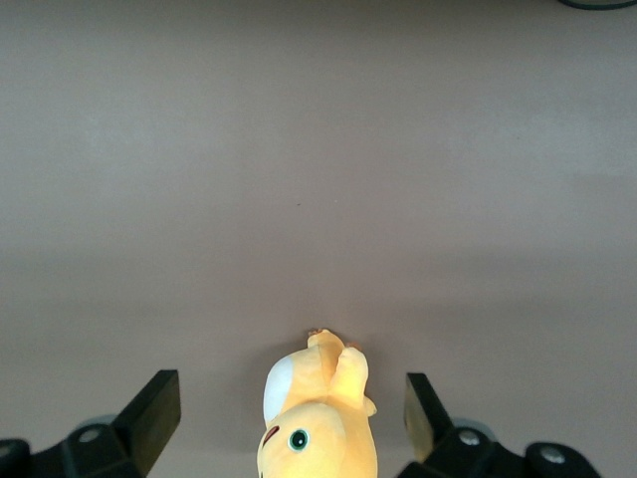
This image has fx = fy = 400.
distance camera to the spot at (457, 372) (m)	0.549
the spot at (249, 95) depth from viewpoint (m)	0.507
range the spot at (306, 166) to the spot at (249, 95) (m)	0.116
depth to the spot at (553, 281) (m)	0.532
